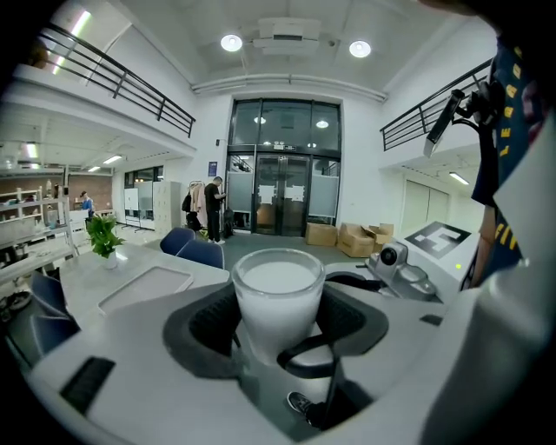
* **further back: pixel [221, 293] or pixel [228, 257]:** pixel [228, 257]
* **closer to viewer pixel [248, 167] vs pixel [335, 324]:** pixel [335, 324]
* **camera-nearest of the cup at [278, 300] and pixel [166, 235]:** cup at [278, 300]
* **viewer distance to pixel [262, 109] (cm):** 349.7
* **pixel [186, 240] distance from lens (cm):** 103.5
* **true distance the cup at [278, 300] to pixel [248, 167] (cm):** 411.8
